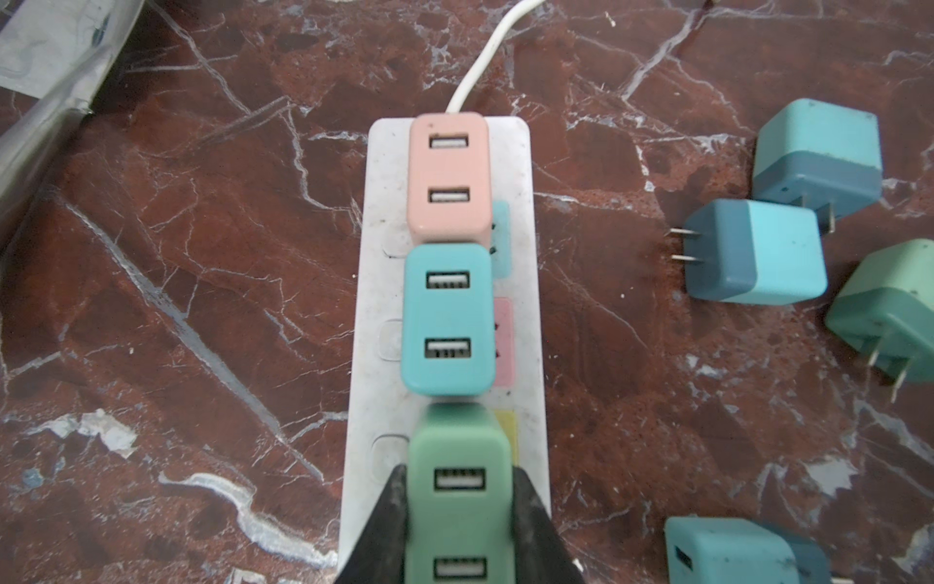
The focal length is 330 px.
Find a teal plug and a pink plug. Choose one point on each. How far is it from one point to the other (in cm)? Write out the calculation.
Teal plug: pixel (448, 319), depth: about 9.0 cm
Pink plug: pixel (449, 176), depth: about 10.0 cm
Gap across the image: about 4.0 cm
Depth gap = 10.0 - 9.0 = 1.0 cm
Distance = sqrt(gap across the image^2 + depth gap^2) = sqrt(4.0^2 + 1.0^2) = 4.1 cm
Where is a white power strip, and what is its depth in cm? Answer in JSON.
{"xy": [521, 282], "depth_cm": 14.0}
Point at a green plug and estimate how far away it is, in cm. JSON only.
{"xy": [458, 455], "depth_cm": 7.8}
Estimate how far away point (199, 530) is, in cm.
14.8
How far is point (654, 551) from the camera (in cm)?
14.2
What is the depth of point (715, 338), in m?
0.16
